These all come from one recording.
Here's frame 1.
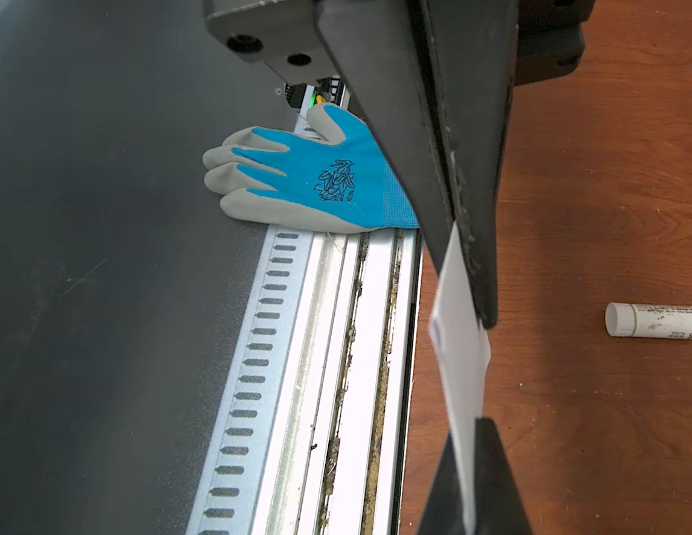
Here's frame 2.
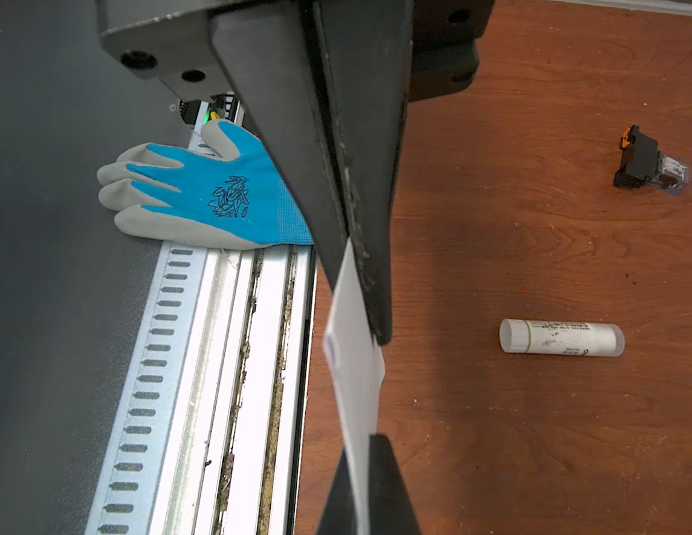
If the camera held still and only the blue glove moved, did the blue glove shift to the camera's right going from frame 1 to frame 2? no
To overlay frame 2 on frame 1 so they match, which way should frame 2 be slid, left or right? right
